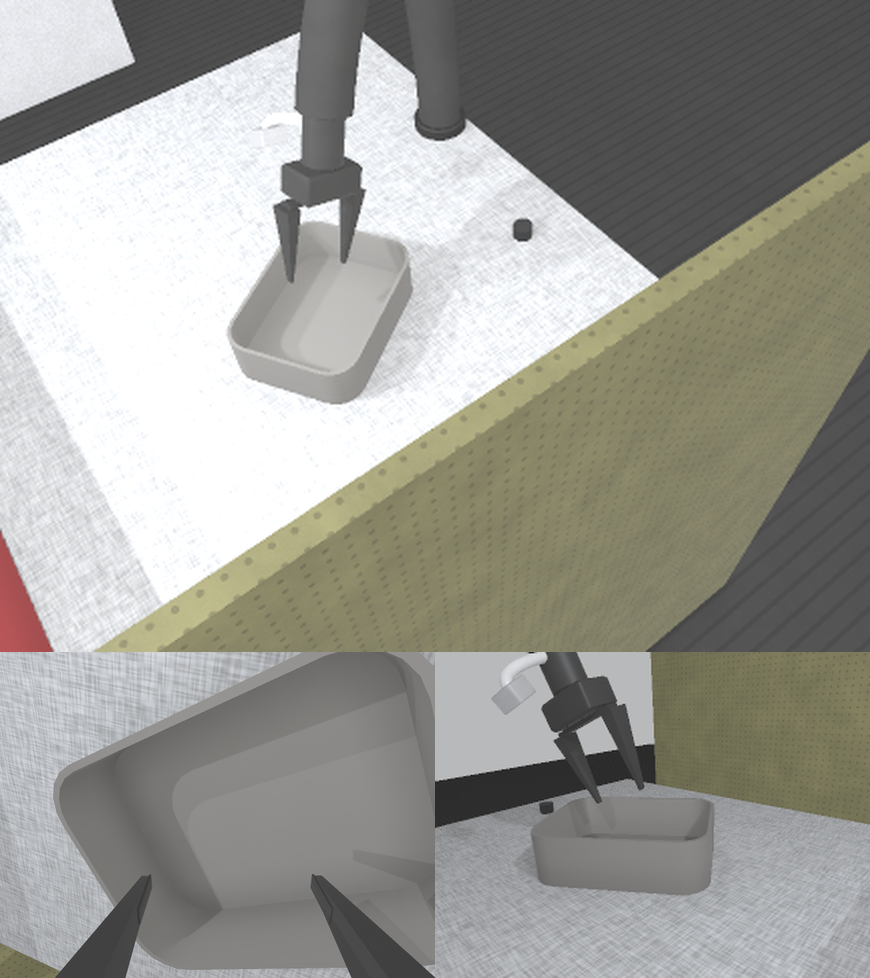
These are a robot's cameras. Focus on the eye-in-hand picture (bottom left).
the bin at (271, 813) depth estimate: 26 cm
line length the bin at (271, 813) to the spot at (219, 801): 4 cm
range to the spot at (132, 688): 25 cm
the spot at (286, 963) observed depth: 23 cm
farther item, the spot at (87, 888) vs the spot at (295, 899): The spot at (87, 888)
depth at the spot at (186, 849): 30 cm
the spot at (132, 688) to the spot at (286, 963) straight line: 24 cm
